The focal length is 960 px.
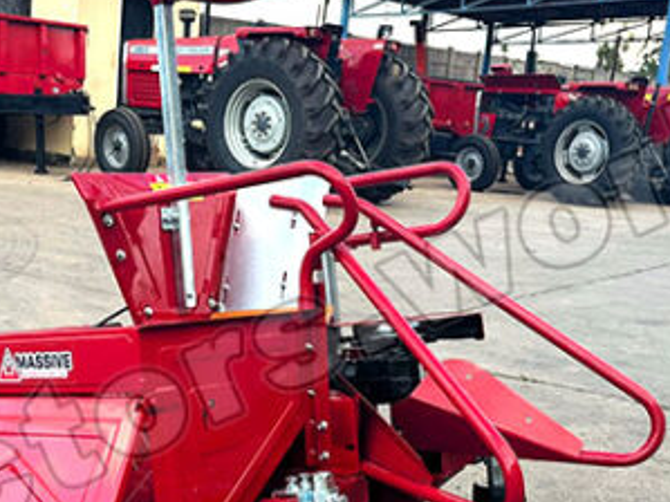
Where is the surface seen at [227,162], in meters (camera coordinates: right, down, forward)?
(-1.10, -0.89, 9.80)

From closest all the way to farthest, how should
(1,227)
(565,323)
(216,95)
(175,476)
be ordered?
(175,476)
(565,323)
(1,227)
(216,95)

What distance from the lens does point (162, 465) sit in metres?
1.63

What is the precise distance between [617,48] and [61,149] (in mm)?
12229

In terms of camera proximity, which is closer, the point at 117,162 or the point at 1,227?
the point at 1,227

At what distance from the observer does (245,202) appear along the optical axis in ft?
6.43

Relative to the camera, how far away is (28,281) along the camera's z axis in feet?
17.6

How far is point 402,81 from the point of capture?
1039cm

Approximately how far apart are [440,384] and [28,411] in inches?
32.0

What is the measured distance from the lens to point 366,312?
204 inches

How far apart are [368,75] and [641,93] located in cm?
446

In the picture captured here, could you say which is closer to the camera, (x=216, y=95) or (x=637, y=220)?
(x=216, y=95)

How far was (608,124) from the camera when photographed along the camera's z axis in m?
12.3

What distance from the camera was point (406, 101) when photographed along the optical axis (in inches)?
404

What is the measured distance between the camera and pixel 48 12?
12.9 meters

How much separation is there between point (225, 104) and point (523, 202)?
4.62 metres

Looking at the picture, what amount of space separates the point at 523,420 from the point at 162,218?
0.87 metres

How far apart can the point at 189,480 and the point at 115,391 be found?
221mm

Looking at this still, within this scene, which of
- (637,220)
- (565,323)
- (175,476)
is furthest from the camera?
(637,220)

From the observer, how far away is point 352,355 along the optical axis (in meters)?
2.03

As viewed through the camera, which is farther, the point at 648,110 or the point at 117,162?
the point at 648,110

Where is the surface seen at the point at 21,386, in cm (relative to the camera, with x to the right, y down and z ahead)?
(-63, 27, 188)

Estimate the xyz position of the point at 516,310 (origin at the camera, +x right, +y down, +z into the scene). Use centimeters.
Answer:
(36, 12, 196)
